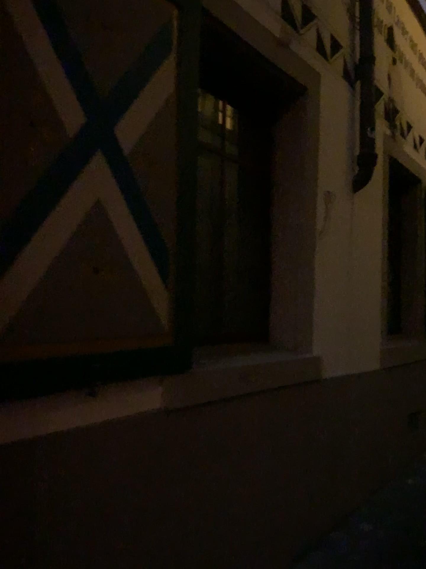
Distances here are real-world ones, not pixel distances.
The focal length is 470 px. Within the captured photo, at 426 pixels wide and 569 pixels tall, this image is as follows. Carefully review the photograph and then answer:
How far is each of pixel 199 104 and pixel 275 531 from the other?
2.30m

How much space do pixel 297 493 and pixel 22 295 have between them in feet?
6.31

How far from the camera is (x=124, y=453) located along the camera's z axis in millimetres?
1594

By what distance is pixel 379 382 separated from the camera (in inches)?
140

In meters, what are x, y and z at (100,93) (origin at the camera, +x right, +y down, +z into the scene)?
(-0.36, -0.59, 1.51)

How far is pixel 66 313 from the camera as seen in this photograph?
1.41 m

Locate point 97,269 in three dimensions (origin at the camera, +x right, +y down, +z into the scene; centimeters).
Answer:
(-36, -3, 150)

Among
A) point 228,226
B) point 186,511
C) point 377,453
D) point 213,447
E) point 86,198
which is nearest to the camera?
point 86,198

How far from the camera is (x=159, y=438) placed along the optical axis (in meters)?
1.73

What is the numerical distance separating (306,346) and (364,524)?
1.15 m

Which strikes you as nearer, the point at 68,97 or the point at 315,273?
the point at 68,97

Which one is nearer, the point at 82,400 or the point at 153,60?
the point at 82,400

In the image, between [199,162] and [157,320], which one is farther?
[199,162]

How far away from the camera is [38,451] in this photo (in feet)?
4.42

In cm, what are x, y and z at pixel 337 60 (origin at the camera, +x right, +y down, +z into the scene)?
(81, -141, 306)

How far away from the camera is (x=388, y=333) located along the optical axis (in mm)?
4414

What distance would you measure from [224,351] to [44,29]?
152cm

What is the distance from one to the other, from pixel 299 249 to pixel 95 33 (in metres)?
1.61

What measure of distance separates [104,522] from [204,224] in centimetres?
137

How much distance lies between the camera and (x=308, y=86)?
2.75m

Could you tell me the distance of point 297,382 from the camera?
2559 mm

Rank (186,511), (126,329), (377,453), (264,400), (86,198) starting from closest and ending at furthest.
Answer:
(86,198), (126,329), (186,511), (264,400), (377,453)

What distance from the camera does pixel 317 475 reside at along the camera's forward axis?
2723 millimetres
